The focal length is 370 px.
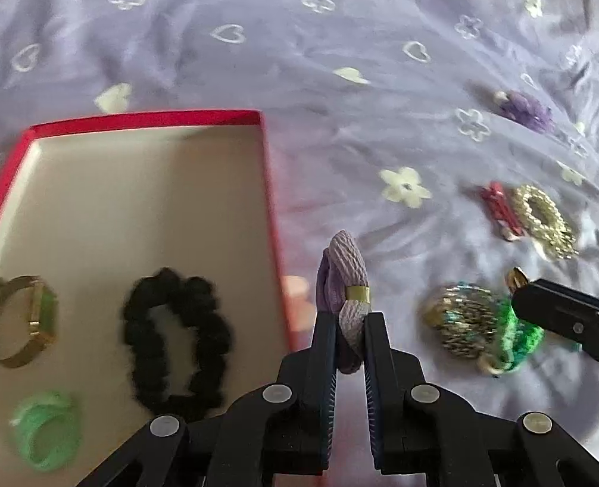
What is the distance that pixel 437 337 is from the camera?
21.8 centimetres

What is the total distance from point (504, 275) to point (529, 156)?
187 millimetres

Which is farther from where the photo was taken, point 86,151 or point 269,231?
point 86,151

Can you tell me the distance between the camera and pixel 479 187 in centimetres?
30.8

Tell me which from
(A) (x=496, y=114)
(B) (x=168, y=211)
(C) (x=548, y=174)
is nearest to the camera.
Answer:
(B) (x=168, y=211)

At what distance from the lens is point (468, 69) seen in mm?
438

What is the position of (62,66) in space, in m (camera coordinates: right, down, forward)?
(-0.259, -0.180, 0.297)

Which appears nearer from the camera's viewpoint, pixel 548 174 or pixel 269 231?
pixel 269 231

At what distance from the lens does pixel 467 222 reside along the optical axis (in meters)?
0.28

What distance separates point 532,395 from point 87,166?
0.36m

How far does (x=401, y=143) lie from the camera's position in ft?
1.05

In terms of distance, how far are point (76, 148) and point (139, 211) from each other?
9.7 cm

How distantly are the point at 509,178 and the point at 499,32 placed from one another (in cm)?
32.4

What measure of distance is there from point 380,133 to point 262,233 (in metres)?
0.16

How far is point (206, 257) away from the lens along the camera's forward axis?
23.0cm

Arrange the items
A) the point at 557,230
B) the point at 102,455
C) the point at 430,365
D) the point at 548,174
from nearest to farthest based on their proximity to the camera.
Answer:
the point at 102,455 → the point at 430,365 → the point at 557,230 → the point at 548,174

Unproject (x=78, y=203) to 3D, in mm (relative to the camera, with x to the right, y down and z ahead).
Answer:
(-165, -27, 237)

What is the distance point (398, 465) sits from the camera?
66 mm

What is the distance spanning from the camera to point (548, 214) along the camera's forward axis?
0.30 meters

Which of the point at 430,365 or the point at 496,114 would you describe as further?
the point at 496,114

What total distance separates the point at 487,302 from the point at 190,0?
17.55 inches

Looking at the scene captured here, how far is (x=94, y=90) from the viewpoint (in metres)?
0.30

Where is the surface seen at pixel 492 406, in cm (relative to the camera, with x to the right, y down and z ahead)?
(11.3, 10.2, 18.5)
